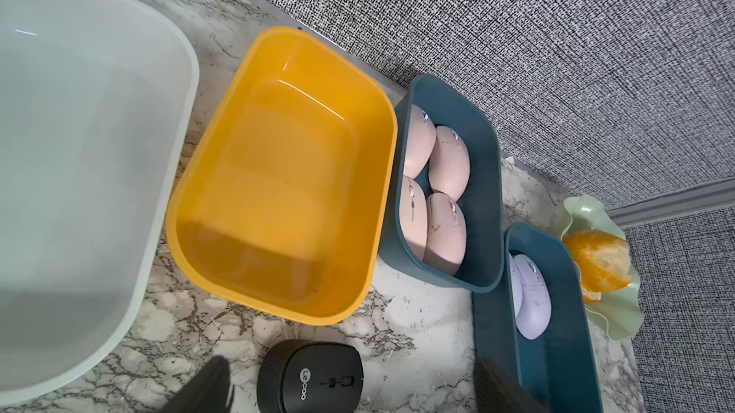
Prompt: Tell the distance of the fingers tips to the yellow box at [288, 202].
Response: Approximately 22.3 cm

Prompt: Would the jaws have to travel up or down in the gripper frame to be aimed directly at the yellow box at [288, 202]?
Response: Down

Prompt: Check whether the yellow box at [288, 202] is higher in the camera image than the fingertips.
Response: Yes

